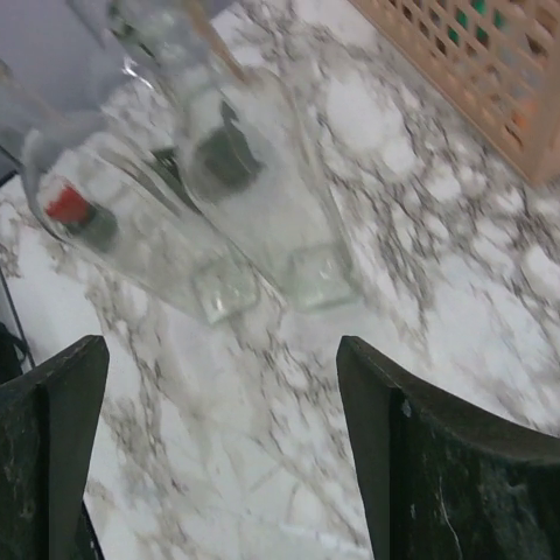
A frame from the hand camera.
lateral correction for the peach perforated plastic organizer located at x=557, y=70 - 163 millimeters to the right
